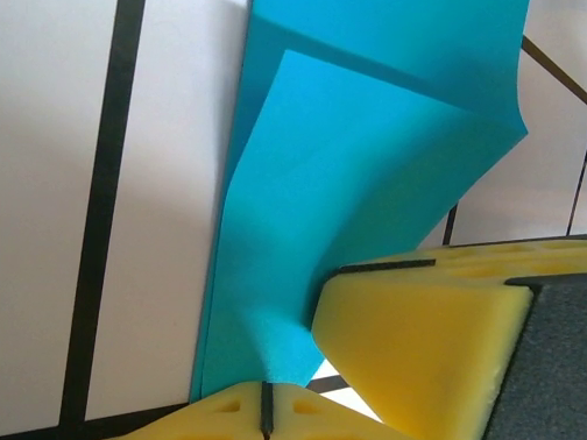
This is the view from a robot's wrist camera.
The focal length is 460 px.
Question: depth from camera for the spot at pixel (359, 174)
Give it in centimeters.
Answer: It's about 10.0 centimeters away.

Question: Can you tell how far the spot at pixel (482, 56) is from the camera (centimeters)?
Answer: The spot at pixel (482, 56) sits about 12.6 centimeters away.

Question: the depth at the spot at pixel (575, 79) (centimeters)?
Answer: Its depth is about 17.9 centimeters.

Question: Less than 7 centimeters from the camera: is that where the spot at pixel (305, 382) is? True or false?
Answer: false

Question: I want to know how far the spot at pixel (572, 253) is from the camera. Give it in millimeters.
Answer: The camera is 99 millimeters from the spot at pixel (572, 253).

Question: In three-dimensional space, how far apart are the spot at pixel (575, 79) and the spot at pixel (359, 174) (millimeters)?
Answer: Around 128 millimeters, point to point.

